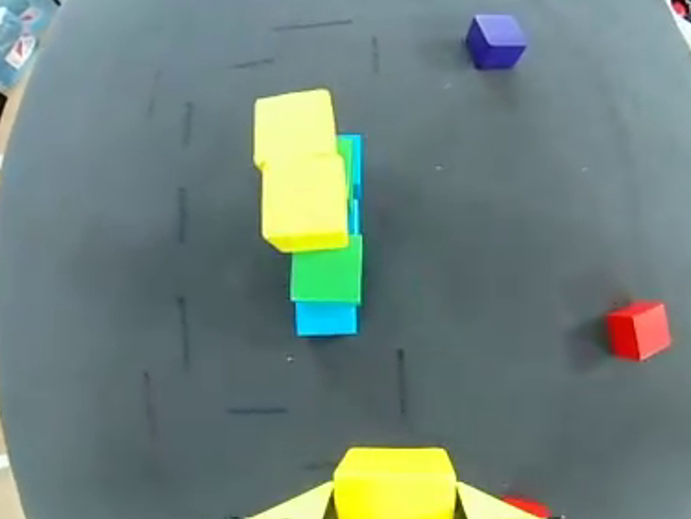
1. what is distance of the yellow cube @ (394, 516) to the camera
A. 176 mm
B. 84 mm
B
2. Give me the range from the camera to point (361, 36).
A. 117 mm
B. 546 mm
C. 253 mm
C
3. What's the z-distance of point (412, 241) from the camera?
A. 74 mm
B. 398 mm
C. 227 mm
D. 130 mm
C
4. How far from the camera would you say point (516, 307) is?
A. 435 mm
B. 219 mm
B
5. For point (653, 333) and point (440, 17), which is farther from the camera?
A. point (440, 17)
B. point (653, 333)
A
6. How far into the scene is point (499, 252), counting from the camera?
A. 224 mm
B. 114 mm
A
